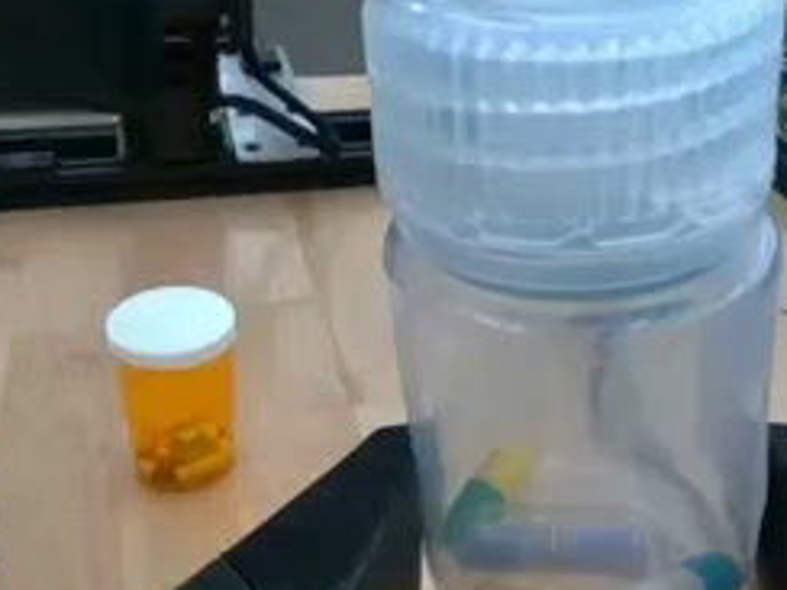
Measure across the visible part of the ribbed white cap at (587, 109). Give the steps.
Physical span: about 3.1 cm
Edge pixels: (375, 109), (775, 109)
Span in the image = 775 - 375 = 400 px
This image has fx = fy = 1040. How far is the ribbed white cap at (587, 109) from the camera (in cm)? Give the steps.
Depth = focal length * physical span / span in the image = 1040 * 3.1 / 400 = 8.1 cm
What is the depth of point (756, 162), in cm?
8.2
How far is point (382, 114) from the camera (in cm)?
8.4
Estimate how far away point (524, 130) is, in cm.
7.5
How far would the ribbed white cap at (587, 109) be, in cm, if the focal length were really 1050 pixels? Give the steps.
Depth = focal length * physical span / span in the image = 1050 * 3.1 / 400 = 8.1 cm
